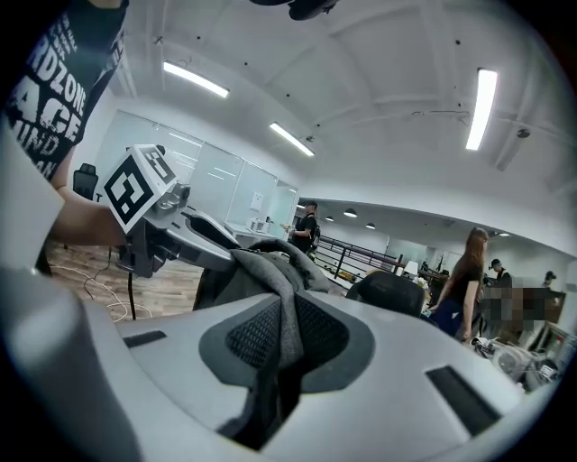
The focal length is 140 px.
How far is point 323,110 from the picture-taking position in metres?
2.478

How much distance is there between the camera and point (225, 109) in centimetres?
257.3

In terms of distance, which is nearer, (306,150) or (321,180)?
(306,150)

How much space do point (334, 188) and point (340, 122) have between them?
5.883ft

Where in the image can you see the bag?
(261,271)

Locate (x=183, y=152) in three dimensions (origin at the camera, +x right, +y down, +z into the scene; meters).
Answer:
(-2.413, -1.632, 2.325)

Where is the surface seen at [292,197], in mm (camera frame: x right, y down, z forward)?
(6, -1012, 4614)

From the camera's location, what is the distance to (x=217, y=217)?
10.307 ft

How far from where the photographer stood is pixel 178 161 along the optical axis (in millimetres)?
2308

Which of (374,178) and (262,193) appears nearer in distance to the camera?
(374,178)

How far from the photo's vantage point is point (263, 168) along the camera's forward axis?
367.0 cm

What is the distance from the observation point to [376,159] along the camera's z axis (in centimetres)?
296.9

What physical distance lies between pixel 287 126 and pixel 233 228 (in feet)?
9.835

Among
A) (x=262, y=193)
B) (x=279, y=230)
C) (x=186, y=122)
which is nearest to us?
(x=186, y=122)

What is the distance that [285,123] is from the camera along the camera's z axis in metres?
3.088

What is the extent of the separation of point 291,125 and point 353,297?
3956 millimetres

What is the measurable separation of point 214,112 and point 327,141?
3.058 meters

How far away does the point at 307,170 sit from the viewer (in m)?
4.689
